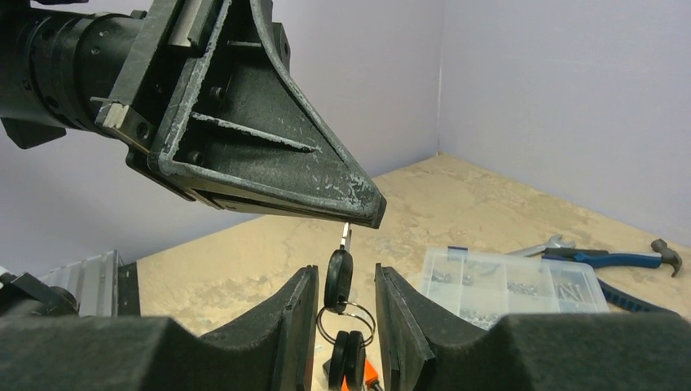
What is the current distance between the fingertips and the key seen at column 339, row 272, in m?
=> My estimate: 0.017 m.
